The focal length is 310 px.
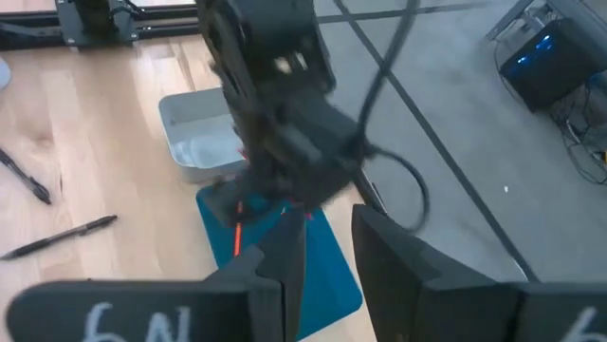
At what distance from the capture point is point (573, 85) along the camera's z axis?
216.4 centimetres

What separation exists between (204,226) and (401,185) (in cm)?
141.4

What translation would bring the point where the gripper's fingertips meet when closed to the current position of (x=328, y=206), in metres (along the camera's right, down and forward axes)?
(0.041, 0.054, 0.485)

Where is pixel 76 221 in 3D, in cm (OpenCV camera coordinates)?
(-34.0, 8.0, 46.1)

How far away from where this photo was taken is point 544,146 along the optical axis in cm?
224.0

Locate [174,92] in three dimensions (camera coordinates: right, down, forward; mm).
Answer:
(-254, -152, 612)

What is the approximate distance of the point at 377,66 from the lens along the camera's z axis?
84.42 inches

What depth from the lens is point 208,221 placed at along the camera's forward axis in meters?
0.513

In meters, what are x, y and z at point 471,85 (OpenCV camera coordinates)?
(1.304, -0.633, 2.346)

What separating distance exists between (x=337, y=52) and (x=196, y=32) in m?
1.550

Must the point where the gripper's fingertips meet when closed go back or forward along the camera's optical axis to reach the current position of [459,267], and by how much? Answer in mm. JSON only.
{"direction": "back", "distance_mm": 46}

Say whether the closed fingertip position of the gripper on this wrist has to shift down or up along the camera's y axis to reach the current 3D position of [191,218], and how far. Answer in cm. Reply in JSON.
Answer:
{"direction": "down", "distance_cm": 6.4}

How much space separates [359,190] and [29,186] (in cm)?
55.3

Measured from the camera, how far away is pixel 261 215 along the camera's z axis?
348 mm

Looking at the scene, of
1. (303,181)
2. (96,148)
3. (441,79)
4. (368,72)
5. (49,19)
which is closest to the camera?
(303,181)

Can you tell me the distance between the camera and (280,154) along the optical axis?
23.7 centimetres

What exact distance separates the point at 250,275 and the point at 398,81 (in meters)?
2.273

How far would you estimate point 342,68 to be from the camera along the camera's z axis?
79.92 inches

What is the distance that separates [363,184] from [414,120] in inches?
60.92

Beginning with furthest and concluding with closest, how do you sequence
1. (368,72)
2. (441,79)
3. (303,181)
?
1. (441,79)
2. (368,72)
3. (303,181)

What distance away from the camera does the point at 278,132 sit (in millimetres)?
231

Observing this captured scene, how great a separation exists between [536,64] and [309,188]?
284.1 centimetres

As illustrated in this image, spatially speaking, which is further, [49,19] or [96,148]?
[49,19]

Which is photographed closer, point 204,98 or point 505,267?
point 204,98

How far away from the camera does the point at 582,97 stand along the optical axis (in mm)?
2306

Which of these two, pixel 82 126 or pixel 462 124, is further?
pixel 462 124

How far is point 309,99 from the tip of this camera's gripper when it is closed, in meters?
0.145
